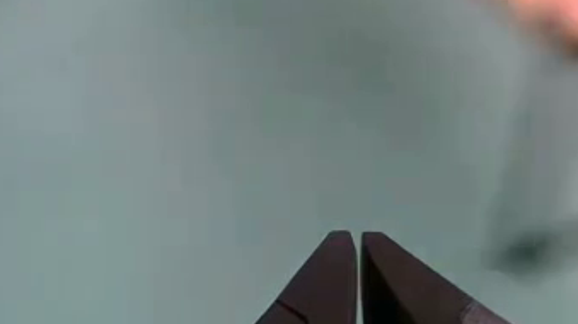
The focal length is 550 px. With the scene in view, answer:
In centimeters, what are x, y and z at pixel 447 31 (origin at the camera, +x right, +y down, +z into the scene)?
(11.7, -9.6, 40.4)

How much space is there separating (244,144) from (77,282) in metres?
0.13

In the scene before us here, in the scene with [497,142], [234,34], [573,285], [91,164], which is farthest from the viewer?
[234,34]

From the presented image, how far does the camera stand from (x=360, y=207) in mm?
319

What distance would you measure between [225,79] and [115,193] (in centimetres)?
11.3

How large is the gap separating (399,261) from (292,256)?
0.715ft

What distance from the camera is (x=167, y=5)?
0.47 meters

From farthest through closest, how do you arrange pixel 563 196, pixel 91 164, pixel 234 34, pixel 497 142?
pixel 234 34 → pixel 91 164 → pixel 497 142 → pixel 563 196

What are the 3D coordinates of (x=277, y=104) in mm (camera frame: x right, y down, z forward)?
(-8, -39, 379)

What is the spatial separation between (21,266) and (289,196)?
15.8cm

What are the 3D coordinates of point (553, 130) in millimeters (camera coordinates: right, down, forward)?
(163, -19, 335)

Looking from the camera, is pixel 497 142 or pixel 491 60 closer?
pixel 497 142

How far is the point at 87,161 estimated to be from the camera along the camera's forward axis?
0.37 meters

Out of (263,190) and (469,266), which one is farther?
(263,190)

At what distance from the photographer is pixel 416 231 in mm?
304

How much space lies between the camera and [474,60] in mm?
382

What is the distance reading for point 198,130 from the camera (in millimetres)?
373

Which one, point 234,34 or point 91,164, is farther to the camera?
point 234,34

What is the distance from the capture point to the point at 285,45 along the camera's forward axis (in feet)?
1.37

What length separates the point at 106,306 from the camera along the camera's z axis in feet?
0.99

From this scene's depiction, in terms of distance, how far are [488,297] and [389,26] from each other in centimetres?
22.3

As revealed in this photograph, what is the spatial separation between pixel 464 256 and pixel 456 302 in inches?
9.00

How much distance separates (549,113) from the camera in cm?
34.3
